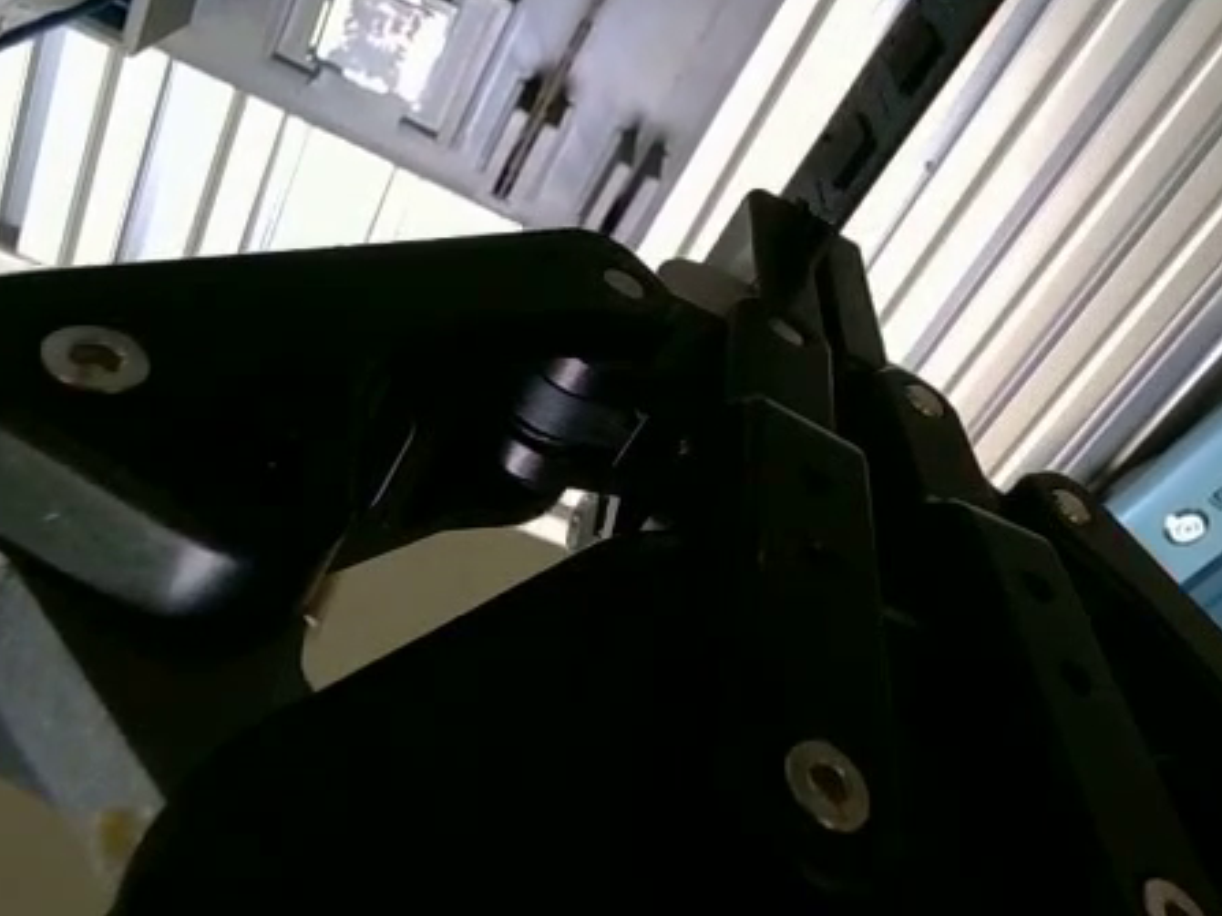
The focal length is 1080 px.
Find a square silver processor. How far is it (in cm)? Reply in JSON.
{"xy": [386, 28], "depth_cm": 32.9}
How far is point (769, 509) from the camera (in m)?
0.083
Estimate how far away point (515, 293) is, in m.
0.099
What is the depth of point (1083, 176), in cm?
37.4
